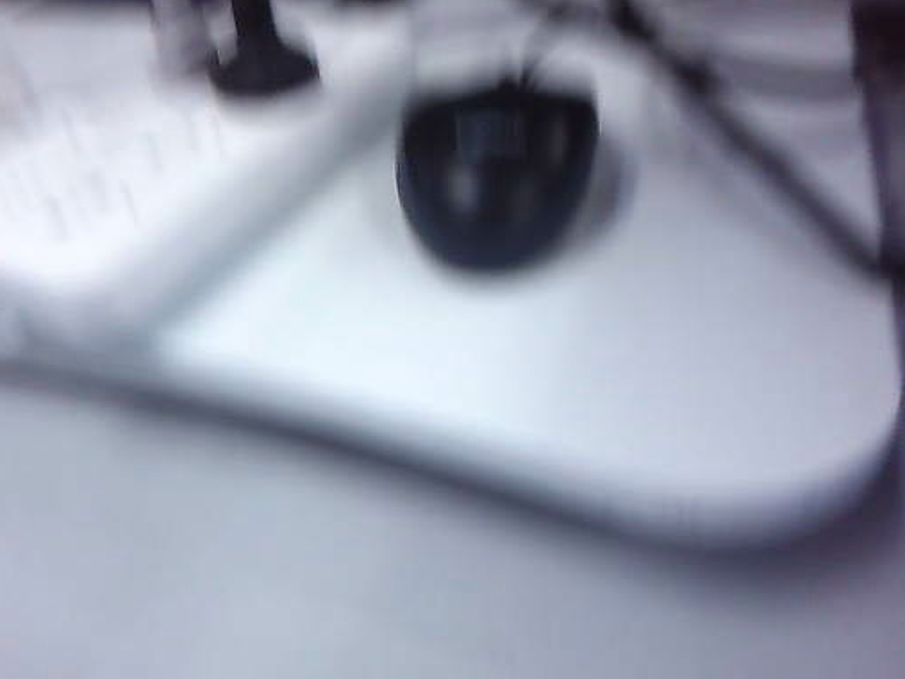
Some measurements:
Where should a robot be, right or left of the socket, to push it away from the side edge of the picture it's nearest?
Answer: left
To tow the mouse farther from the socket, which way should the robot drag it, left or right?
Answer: right
